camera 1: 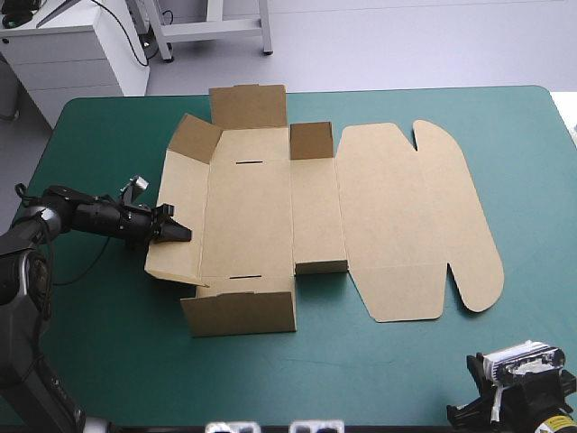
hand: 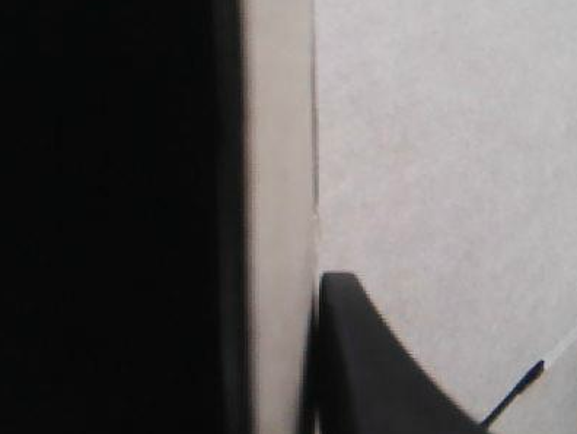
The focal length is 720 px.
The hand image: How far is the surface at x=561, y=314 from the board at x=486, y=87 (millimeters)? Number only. 115
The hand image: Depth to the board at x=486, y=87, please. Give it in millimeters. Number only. 190
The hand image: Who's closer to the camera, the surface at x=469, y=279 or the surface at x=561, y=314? surface at x=469, y=279
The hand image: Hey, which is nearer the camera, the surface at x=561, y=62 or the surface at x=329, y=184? surface at x=329, y=184
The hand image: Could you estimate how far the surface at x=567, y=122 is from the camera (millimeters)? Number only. 234
